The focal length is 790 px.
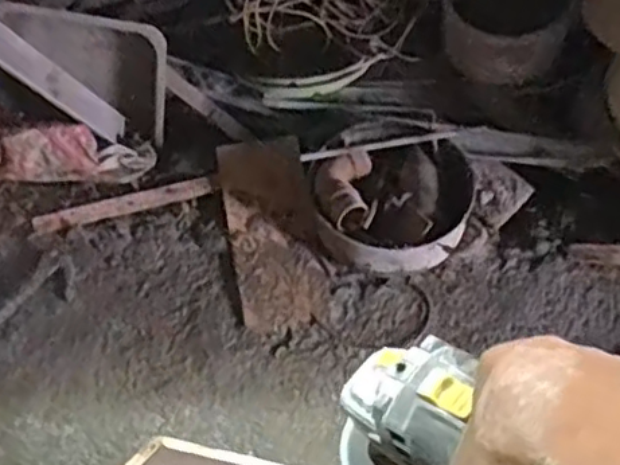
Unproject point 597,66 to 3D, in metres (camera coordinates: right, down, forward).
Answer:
(0.502, -0.290, 1.405)

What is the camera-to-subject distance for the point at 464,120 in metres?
1.52

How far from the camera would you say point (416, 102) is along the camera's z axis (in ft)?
5.01

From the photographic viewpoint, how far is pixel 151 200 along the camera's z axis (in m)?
1.45

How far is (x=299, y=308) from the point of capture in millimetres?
1348

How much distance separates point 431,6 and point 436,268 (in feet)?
1.54

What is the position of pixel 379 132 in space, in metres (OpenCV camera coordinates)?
(0.128, -0.184, 1.455)

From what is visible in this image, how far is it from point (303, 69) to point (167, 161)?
0.32m

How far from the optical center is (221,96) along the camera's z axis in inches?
60.11

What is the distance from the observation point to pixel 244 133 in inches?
58.10

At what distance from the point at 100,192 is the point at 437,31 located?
27.01 inches

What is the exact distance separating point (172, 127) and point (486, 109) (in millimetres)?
594

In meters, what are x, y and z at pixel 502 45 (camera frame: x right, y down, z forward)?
(0.347, -0.339, 1.443)

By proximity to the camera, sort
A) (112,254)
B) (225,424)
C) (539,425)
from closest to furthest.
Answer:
(539,425)
(225,424)
(112,254)

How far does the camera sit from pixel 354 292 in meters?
1.37

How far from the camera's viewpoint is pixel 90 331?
130.5 cm

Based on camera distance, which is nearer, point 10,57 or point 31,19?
point 10,57

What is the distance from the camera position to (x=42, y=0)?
156.2 cm

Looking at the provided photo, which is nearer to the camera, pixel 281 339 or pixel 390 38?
pixel 281 339

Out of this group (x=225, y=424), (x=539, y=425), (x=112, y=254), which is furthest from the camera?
(x=112, y=254)

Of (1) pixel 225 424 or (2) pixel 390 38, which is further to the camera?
(2) pixel 390 38

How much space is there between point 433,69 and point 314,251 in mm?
420

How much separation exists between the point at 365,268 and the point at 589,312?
0.42m
